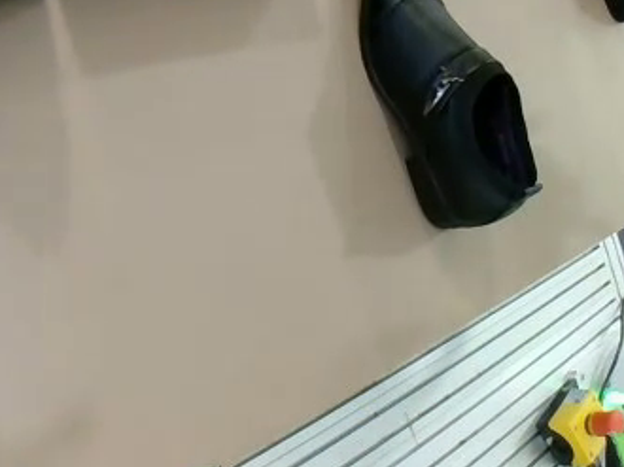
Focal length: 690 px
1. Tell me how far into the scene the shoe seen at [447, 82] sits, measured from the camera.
21.2 inches
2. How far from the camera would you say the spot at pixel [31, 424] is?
15.3 inches
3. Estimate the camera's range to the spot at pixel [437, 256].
23.8 inches
